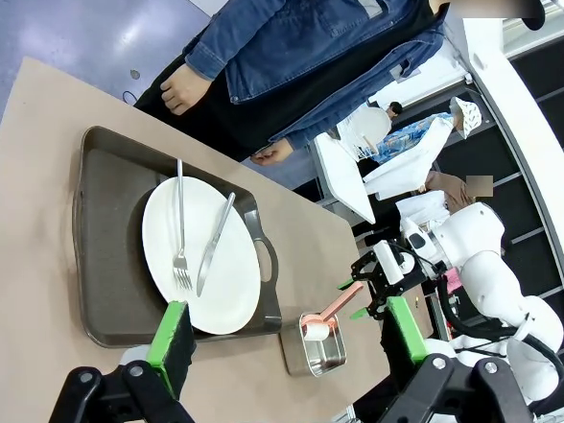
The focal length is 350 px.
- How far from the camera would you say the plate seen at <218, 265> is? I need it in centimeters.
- 55.4 centimeters, roughly.
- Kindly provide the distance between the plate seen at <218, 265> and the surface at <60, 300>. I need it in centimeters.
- It comes to 27.4 centimeters.
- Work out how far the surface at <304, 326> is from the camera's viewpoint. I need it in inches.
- Estimated at 25.4 inches.
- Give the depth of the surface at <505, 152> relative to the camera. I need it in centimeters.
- 369.6 centimeters or so.
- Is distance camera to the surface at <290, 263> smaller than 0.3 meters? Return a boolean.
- false
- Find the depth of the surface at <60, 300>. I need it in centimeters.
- The surface at <60, 300> sits about 31.5 centimeters away.
